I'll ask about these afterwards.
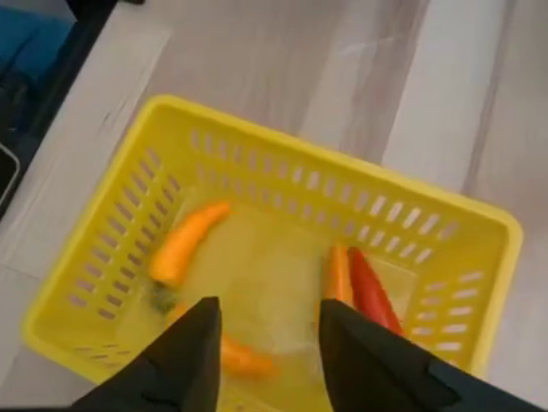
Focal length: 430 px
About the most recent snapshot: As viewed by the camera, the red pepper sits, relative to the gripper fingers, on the right.
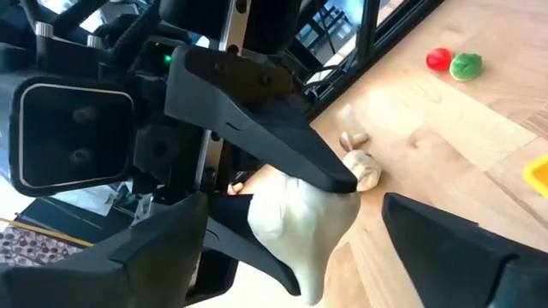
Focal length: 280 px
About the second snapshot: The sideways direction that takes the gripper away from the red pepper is left.
